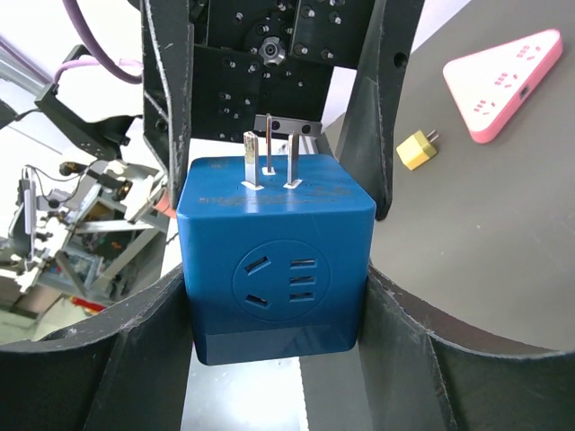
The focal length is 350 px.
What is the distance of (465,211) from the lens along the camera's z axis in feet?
1.42

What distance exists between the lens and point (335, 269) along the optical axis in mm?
110

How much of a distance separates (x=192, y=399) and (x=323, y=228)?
665mm

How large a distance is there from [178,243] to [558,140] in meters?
0.91

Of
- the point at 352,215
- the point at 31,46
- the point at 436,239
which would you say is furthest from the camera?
the point at 31,46

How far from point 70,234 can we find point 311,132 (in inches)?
114.64

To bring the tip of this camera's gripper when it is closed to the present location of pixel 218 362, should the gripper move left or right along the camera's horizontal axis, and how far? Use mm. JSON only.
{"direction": "left", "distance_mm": 20}

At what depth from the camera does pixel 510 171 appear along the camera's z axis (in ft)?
1.36

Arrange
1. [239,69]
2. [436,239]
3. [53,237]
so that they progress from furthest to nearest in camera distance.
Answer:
1. [53,237]
2. [436,239]
3. [239,69]

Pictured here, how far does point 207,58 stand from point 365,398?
397mm

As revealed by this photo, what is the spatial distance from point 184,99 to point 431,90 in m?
0.54

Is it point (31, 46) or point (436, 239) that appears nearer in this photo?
point (436, 239)

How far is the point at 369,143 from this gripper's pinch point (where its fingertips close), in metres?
0.07

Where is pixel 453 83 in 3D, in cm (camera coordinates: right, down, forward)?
(23.0, -18.6, 48.3)

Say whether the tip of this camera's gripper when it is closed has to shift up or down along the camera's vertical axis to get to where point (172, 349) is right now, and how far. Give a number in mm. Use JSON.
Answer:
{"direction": "down", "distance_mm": 19}

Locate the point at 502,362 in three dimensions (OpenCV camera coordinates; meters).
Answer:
(0.030, 0.020, 0.048)

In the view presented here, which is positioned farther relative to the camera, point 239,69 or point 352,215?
point 239,69

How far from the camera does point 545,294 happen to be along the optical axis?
13.11 inches

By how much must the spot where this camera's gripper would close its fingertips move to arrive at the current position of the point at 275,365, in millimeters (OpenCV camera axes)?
(-15, 207, 391)

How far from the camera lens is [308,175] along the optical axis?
0.415ft

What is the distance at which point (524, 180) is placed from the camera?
0.40 metres

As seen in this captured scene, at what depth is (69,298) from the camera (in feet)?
13.27

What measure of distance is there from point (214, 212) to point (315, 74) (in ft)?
0.45

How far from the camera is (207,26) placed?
0.585ft

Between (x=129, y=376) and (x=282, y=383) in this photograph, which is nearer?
(x=129, y=376)

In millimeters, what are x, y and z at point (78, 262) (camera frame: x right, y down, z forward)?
(-2007, 425, 3353)

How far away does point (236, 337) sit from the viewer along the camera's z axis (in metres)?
0.12
